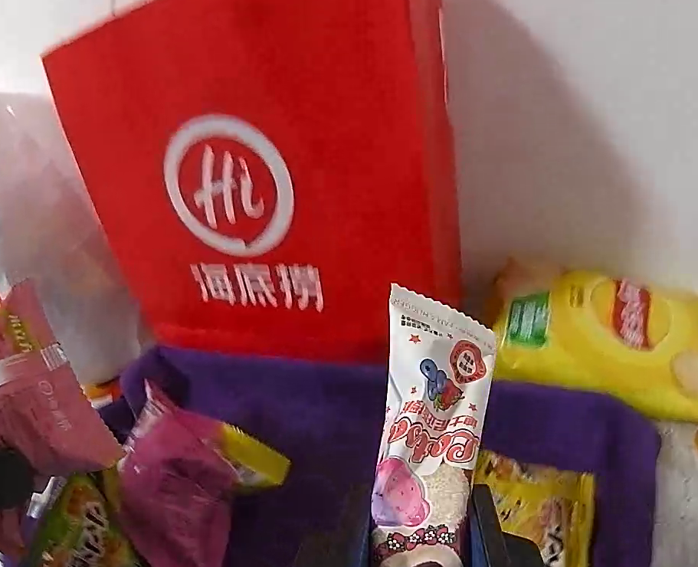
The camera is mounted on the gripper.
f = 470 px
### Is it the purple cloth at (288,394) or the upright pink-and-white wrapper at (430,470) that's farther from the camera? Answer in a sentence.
Of the pair the purple cloth at (288,394) and the upright pink-and-white wrapper at (430,470), the one farther out is the purple cloth.

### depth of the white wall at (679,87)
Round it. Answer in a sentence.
The estimated depth of the white wall at (679,87) from the camera is 0.24 m.

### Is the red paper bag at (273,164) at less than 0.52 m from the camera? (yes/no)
yes

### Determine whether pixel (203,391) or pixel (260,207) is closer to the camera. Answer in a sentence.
Pixel (203,391) and pixel (260,207) differ in depth, and the closer of them is pixel (260,207).

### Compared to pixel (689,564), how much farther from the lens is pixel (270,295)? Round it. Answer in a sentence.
Pixel (270,295) is farther from the camera than pixel (689,564) by 0.12 m.

